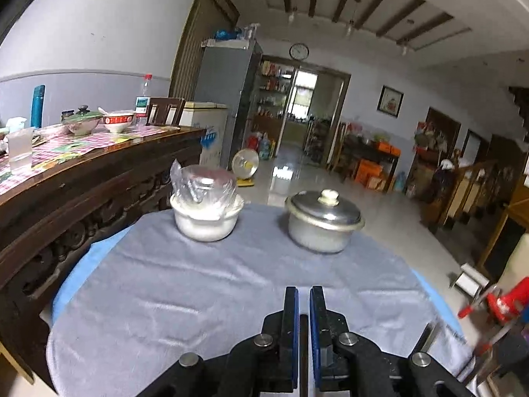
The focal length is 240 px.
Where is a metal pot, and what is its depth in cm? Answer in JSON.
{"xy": [323, 222], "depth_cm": 56.2}
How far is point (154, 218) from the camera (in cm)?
56.2
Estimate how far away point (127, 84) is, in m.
1.233
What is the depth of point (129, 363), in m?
0.231
